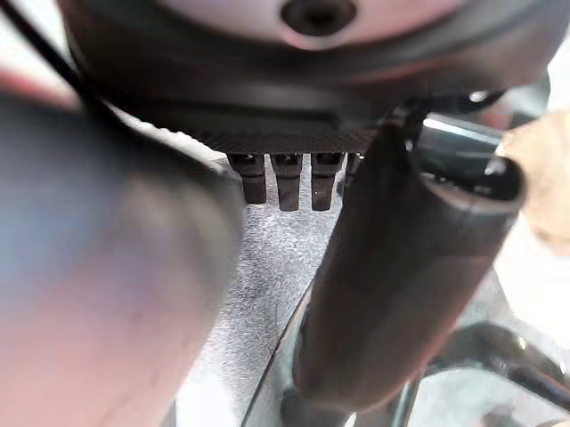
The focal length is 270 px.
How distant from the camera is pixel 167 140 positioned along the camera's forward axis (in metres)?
0.12

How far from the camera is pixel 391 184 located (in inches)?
2.24

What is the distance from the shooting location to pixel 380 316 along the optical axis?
0.230 feet

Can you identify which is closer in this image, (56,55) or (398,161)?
(398,161)

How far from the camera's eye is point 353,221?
67 mm

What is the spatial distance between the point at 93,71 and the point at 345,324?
0.08 meters

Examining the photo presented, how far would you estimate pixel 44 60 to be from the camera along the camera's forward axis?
0.272ft

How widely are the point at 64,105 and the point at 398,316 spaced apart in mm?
111

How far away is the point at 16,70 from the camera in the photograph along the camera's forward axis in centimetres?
7.8

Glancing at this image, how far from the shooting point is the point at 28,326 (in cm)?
7.2

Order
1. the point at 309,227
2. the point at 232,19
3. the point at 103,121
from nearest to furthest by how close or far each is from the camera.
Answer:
the point at 232,19, the point at 103,121, the point at 309,227

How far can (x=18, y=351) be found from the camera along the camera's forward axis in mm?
71

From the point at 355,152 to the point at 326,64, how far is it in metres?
0.04

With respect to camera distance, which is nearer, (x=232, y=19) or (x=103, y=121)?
(x=232, y=19)

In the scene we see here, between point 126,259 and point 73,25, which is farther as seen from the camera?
point 126,259

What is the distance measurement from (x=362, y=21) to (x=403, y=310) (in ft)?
0.19

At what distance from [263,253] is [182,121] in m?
0.62

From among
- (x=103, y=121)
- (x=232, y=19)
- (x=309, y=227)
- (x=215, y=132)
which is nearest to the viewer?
(x=232, y=19)

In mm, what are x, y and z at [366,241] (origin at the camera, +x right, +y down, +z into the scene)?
(16, 4, 63)

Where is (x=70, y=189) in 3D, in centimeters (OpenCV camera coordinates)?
(-7.0, -1.0, 8.2)

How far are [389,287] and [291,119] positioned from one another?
44mm

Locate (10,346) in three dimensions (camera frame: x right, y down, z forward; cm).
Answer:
(-7.6, 3.2, 6.9)

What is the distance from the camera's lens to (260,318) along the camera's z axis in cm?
69.2
